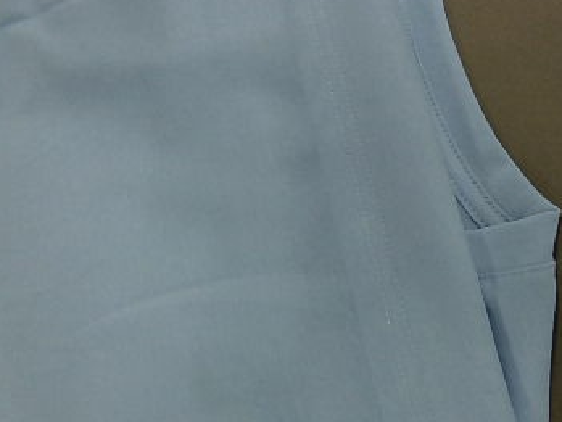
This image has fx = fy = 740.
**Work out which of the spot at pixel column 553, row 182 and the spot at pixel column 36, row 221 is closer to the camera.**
The spot at pixel column 553, row 182

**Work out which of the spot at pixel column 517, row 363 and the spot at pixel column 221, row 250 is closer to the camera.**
The spot at pixel column 517, row 363

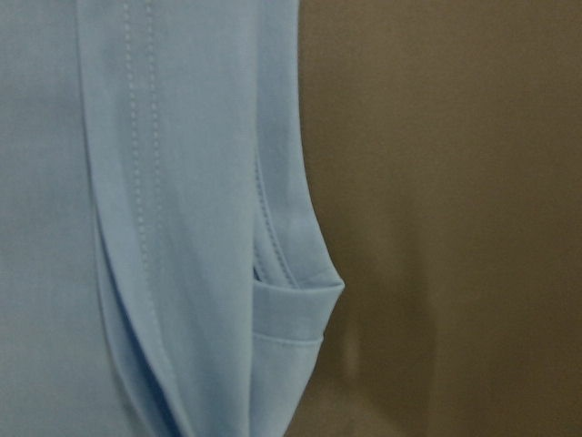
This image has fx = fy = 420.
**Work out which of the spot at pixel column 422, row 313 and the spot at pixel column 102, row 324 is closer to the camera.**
The spot at pixel column 102, row 324

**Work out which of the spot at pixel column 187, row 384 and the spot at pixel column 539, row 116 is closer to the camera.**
The spot at pixel column 187, row 384

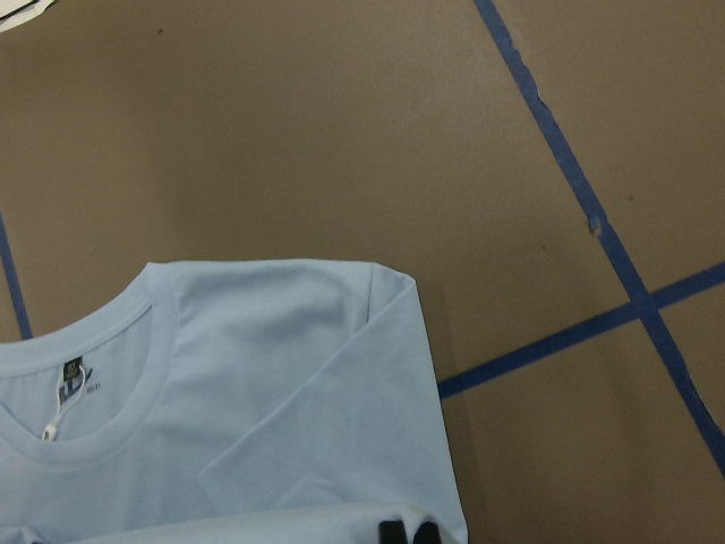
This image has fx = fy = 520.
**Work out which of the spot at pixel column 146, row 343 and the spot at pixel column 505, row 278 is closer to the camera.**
The spot at pixel column 505, row 278

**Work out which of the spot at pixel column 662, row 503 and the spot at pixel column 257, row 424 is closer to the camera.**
The spot at pixel column 662, row 503

